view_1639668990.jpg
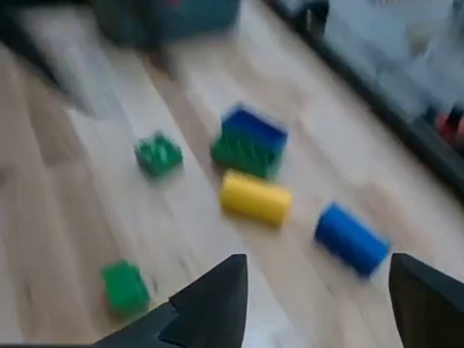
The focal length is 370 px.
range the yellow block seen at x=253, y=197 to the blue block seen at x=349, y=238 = 91 mm
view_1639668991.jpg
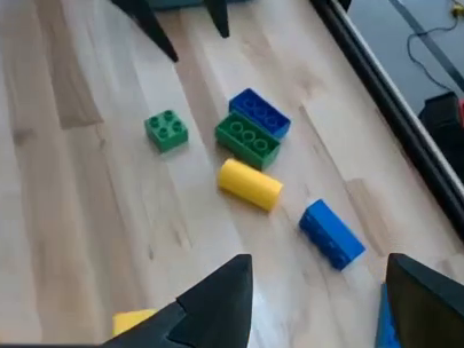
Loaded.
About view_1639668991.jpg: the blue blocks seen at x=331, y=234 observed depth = 342 mm
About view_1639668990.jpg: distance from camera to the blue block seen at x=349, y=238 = 311 mm
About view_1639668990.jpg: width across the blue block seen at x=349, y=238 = 37 mm
